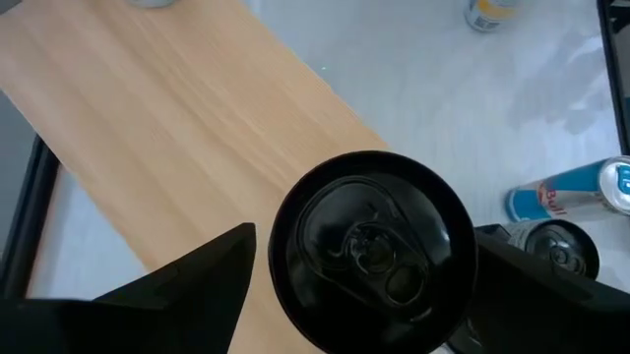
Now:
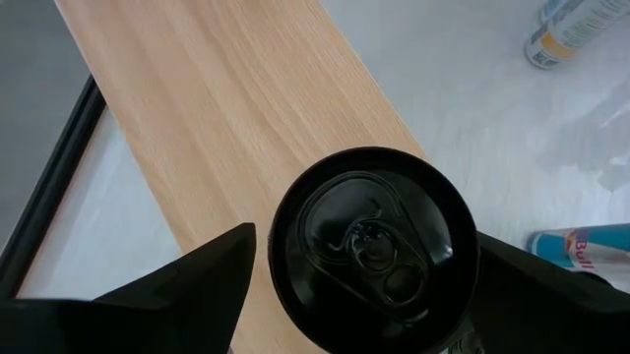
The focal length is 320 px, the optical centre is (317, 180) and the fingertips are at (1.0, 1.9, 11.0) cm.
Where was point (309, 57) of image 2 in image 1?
[250, 67]
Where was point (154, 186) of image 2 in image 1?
[118, 225]
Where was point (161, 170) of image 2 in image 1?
[122, 208]
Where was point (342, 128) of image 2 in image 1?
[297, 131]
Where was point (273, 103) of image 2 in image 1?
[222, 119]
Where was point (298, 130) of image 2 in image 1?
[253, 141]
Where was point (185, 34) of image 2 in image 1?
[120, 67]
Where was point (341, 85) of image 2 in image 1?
[288, 89]
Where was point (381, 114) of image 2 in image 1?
[333, 111]
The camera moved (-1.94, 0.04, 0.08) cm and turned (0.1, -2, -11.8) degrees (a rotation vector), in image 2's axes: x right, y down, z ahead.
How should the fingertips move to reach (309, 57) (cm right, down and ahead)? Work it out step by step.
In image 1: (250, 67)
Lens distortion: small
With the camera's turn undone = (250, 67) rotated by (-0.1, 2, 11.8) degrees = (286, 58)
Parallax in x = 286 − 309 = -23 px
Pixels from centre = 286 − 317 = -31 px
Depth = (focal length × move right − pixels from centre × move ahead) / parallax = (320 × (-1.94) − (-31) × 0.08) / (-23) = (-620.8 − (-2.48)) / (-23) = -618.32 / (-23) = 26.9 cm
Right of the camera = (x − centre x) × depth / focal length = (309 − 317) × 26.9 / 320 = -0.7 cm
Down from the camera = (y − centre y) × depth / focal length = (57 − 180) × 26.9 / 320 = -10.3 cm
Offset = (right, down, depth) − fingertips = (-0.7, -10.3, 26.9) − (1.0, 1.9, 11.0) = (-1.7, -12.2, 15.9) cm
Between the fingers? no
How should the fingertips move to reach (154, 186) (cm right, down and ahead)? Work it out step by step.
In image 1: (118, 225)
Lens distortion: small
With the camera's turn undone = (118, 225) rotated by (-0.1, 2, 11.8) degrees = (128, 185)
Parallax in x = 128 − 154 = -26 px
Pixels from centre = 128 − 317 = -189 px
Depth = (focal length × move right − pixels from centre × move ahead) / parallax = (320 × (-1.94) − (-189) × 0.08) / (-26) = (-620.8 − (-15.12)) / (-26) = -605.68 / (-26) = 23.3 cm
Right of the camera = (x − centre x) × depth / focal length = (154 − 317) × 23.3 / 320 = -11.9 cm
Down from the camera = (y − centre y) × depth / focal length = (186 − 180) × 23.3 / 320 = 0.4 cm
Offset = (right, down, depth) − fingertips = (-11.9, 0.4, 23.3) − (1.0, 1.9, 11.0) = (-12.9, -1.5, 12.3) cm
Between the fingers? no
